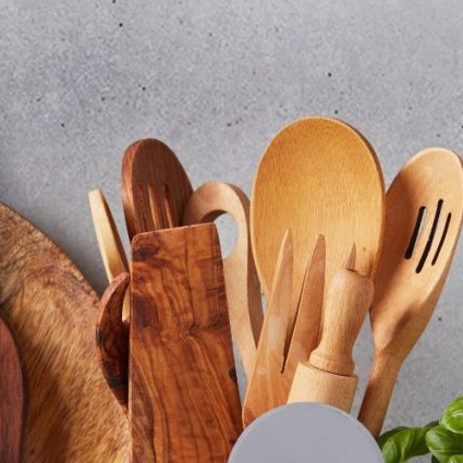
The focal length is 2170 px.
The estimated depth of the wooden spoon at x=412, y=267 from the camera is 124 centimeters.
